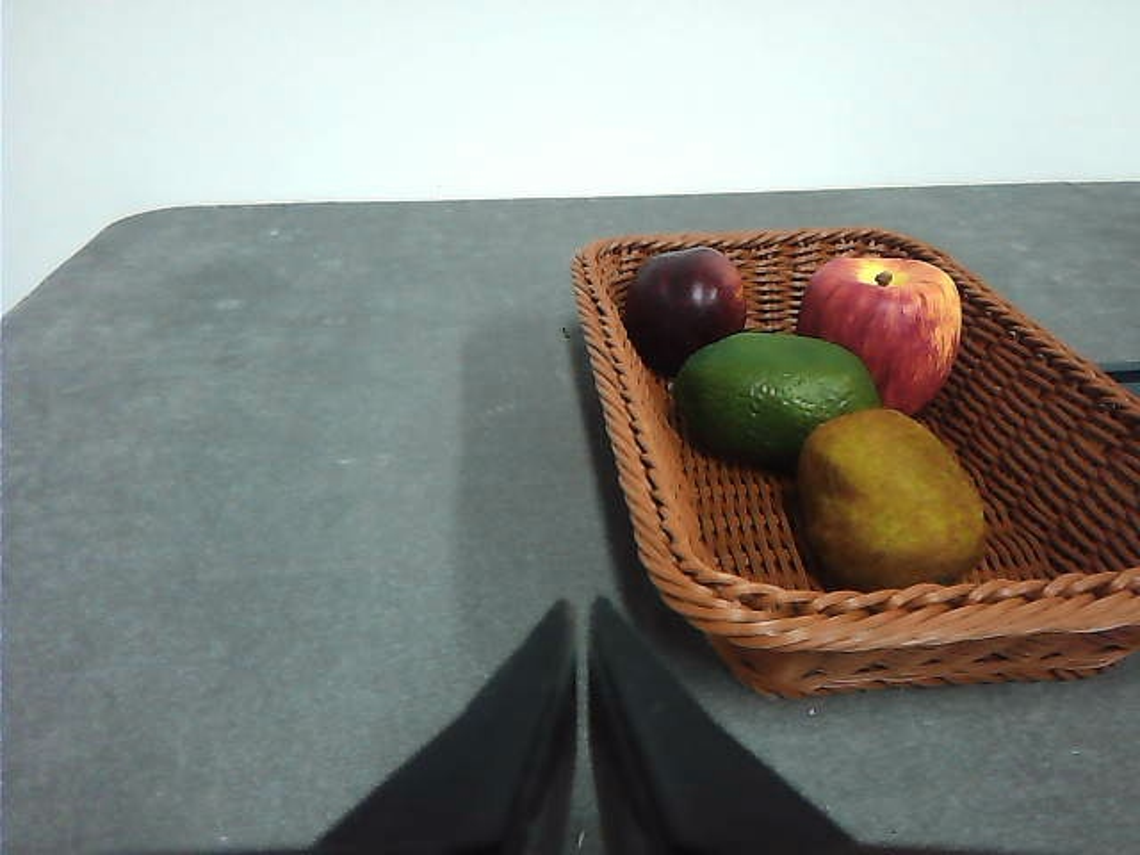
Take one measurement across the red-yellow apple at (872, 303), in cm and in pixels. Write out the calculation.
Physical size: about 7.0 cm
Edge pixels: (827, 264), (950, 369)
Size in the image = sqrt((950 - 827)^2 + (369 - 264)^2) = 162 px
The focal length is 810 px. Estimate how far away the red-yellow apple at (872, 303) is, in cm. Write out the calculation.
Distance from the camera = focal length * physical size / size in the image = 810 * 7.0 / 162 = 35.0 cm
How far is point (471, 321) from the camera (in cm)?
49.3
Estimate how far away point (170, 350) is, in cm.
45.5
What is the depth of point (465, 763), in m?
0.079
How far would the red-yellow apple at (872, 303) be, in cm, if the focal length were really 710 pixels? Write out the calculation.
Distance from the camera = focal length * physical size / size in the image = 710 * 7.0 / 162 = 30.7 cm
